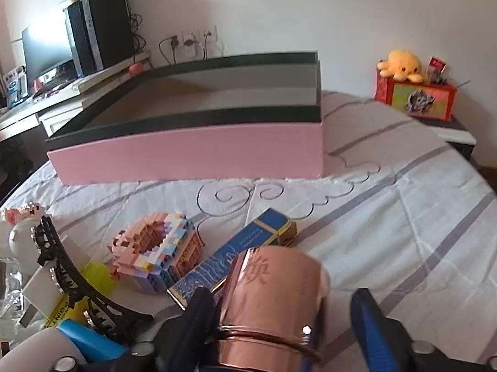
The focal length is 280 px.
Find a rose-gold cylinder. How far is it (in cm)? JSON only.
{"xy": [269, 338], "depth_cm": 8.8}
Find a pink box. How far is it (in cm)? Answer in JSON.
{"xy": [233, 117], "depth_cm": 18.7}
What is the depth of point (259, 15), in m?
0.989
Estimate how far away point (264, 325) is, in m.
0.089
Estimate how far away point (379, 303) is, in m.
0.130
